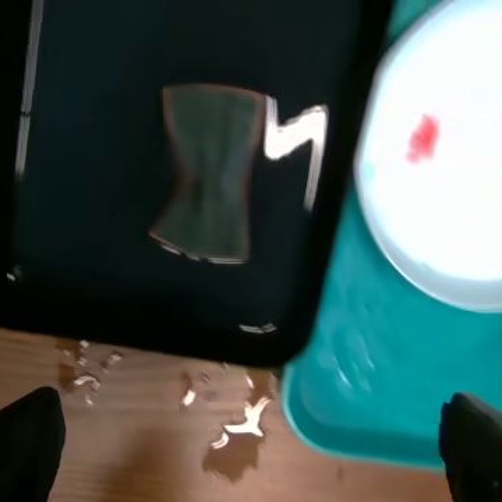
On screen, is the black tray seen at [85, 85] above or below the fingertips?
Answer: above
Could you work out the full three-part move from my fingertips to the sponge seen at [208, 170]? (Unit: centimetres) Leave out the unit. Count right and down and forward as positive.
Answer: [-2, 0, 17]
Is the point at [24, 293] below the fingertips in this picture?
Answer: no
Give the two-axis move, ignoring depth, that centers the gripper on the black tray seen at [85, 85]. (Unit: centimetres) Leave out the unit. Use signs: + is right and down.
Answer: [-9, -5]
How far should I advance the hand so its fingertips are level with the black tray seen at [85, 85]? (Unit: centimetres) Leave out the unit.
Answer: 19
